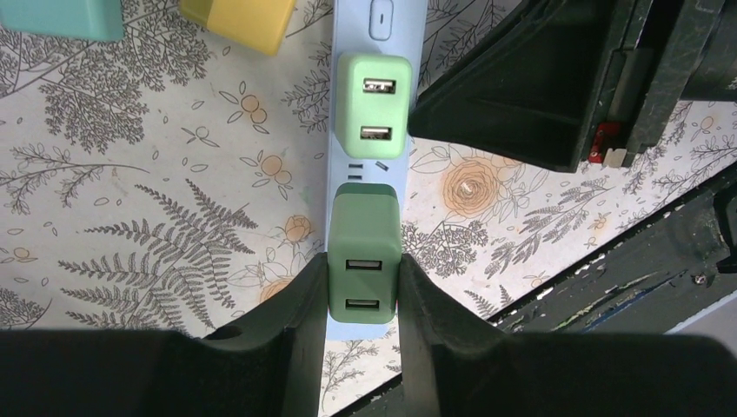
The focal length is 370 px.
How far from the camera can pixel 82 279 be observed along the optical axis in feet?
0.757

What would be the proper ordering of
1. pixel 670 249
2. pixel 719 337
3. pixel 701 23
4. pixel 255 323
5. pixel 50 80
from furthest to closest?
pixel 719 337 → pixel 670 249 → pixel 50 80 → pixel 701 23 → pixel 255 323

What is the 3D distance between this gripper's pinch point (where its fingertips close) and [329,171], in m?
0.067

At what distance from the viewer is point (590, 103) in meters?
0.139

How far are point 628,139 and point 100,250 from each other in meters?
0.281

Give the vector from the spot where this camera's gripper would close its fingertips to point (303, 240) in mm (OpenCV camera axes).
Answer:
(-41, -1, 95)

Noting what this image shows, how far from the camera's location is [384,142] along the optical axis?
150 mm

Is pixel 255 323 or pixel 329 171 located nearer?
pixel 255 323

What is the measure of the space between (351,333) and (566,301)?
182mm

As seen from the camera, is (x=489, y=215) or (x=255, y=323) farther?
(x=489, y=215)

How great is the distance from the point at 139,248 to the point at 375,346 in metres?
0.179

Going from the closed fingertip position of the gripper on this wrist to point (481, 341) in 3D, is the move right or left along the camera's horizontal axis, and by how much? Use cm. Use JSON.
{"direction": "right", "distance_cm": 2.2}

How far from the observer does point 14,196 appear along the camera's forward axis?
0.206m

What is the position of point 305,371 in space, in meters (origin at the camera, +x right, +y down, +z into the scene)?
(-0.014, 0.034, 0.081)

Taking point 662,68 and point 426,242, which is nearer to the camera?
point 662,68

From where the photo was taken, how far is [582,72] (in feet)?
0.479

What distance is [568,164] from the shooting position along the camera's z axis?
6.21 inches

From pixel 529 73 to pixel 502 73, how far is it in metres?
0.011

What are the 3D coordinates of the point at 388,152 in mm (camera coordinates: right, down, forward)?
(7, -24, 152)

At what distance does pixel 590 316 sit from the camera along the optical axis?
0.314 meters

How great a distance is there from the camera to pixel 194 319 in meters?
0.255

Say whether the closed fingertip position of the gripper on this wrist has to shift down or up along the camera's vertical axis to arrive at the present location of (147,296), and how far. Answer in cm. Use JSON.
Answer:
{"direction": "down", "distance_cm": 3.6}

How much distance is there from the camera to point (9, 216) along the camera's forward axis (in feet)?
0.687

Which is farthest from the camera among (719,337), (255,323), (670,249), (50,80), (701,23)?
(719,337)

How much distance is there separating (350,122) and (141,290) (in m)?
0.191

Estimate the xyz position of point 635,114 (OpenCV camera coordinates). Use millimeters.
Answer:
(99, -37, 138)

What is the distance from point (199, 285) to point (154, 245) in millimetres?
38
